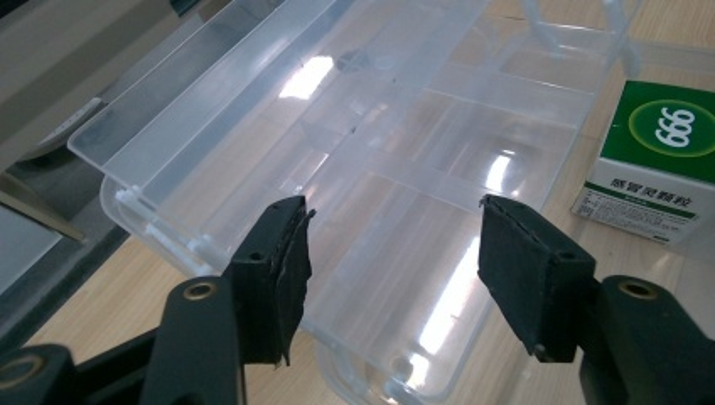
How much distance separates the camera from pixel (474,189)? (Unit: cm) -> about 35.4 cm
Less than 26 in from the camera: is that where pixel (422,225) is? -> yes
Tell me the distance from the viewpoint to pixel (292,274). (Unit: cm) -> about 8.5 cm
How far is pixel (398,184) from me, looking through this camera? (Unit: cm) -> about 37.7 cm
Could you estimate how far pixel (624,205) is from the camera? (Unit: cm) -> about 27.3 cm
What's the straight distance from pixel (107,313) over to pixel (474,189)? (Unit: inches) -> about 15.4 in
